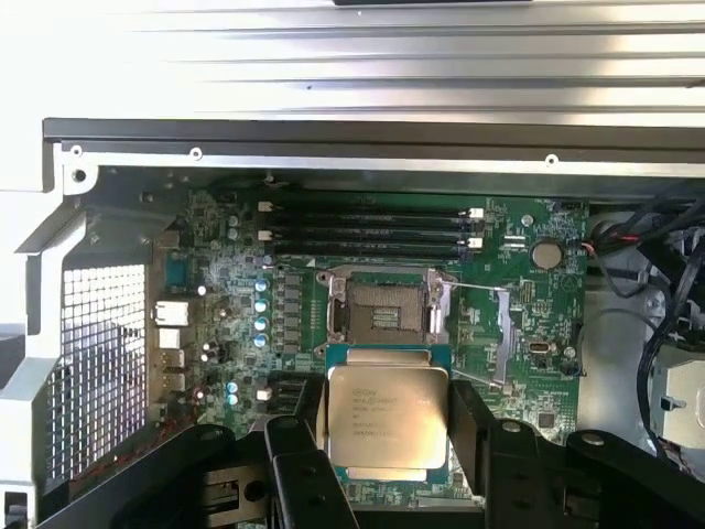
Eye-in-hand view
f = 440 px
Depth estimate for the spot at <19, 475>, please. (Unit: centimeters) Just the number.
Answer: 18.4
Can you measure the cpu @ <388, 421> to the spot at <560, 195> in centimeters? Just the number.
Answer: 23.3
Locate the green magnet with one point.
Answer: Not in view.
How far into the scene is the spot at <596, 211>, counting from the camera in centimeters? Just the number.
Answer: 31.9
